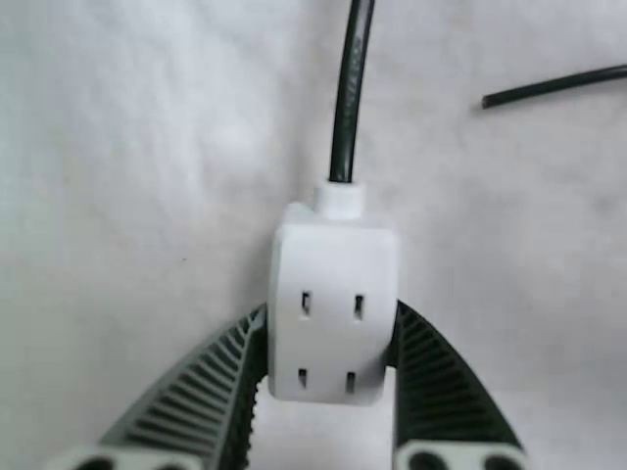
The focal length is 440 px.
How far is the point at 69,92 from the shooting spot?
4.43 inches

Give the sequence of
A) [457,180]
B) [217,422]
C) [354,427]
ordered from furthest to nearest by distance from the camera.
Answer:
[354,427], [457,180], [217,422]

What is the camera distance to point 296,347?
10.1 centimetres

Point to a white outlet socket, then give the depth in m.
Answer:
(333, 295), 0.098 m

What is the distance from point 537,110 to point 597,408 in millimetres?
84

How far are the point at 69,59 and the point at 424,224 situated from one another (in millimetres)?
97

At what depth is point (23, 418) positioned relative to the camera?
14.4 cm

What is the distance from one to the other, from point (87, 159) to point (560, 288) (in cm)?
12.5

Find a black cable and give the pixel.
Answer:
(348, 88)

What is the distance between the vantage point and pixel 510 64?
0.10 m

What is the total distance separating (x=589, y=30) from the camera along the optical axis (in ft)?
0.31

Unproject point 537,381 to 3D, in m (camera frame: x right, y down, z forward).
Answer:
(0.063, 0.041, 0.121)

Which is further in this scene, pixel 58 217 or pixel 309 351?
pixel 58 217

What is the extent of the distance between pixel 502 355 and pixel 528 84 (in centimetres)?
6.9

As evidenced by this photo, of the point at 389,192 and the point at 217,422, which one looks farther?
the point at 389,192

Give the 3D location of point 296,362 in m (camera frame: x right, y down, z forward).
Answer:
(-0.002, 0.030, 0.102)

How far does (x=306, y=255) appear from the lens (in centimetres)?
9.6

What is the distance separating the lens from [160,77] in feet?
0.36

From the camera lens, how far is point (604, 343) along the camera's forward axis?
0.380ft
